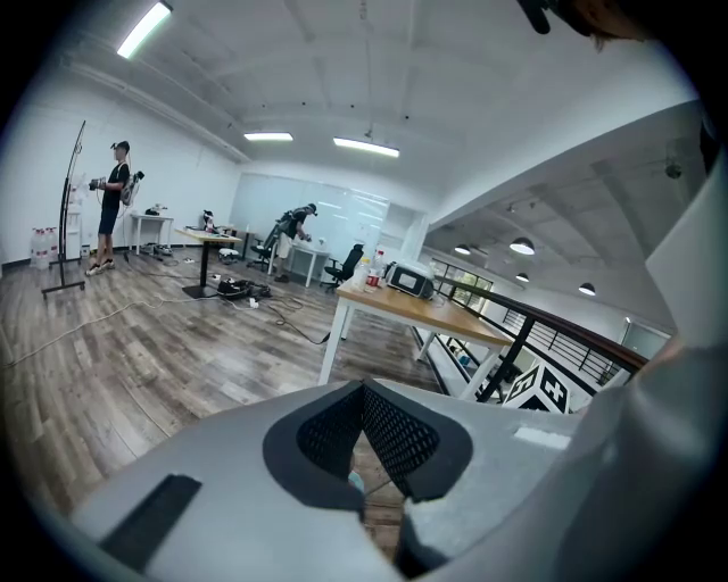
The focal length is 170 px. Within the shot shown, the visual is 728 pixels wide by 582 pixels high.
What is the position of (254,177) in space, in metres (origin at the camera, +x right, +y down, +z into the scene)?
(-3.223, -3.350, 3.952)

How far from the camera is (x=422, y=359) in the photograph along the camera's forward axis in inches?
76.13

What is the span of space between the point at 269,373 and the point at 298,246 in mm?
2838

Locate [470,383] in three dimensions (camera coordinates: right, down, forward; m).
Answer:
(0.701, 0.608, 0.970)

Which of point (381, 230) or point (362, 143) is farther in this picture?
point (381, 230)

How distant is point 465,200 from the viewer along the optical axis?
87.80 inches

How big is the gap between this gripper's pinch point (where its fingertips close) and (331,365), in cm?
92.0

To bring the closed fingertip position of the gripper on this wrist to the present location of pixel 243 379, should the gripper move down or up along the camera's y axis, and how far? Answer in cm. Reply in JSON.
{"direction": "down", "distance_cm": 52.2}

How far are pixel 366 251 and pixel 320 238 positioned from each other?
48.37 inches

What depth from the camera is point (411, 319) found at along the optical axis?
824 millimetres

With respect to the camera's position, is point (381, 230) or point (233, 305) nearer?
point (233, 305)

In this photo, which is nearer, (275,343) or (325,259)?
(275,343)

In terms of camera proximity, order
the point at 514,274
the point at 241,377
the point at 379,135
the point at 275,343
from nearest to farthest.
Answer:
1. the point at 241,377
2. the point at 275,343
3. the point at 379,135
4. the point at 514,274

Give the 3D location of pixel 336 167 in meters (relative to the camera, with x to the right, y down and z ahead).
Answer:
(-0.743, -3.204, 3.806)

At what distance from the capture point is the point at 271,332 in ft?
5.107

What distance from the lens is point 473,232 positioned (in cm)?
542.8

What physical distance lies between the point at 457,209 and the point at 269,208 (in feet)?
14.914

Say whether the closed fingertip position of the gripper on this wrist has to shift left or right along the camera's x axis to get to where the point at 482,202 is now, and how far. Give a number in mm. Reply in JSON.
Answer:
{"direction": "right", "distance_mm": 1614}

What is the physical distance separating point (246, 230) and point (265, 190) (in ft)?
4.082

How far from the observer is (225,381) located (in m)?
0.854

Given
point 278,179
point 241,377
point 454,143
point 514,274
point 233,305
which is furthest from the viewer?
point 514,274

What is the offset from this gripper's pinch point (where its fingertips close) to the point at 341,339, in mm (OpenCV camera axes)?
(-272, 471, 1782)

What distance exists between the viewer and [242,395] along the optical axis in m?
0.827

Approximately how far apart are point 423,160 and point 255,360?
4.956 metres

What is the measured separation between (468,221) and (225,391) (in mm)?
7096

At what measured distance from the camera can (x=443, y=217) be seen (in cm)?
311.7

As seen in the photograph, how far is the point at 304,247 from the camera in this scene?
11.362 ft
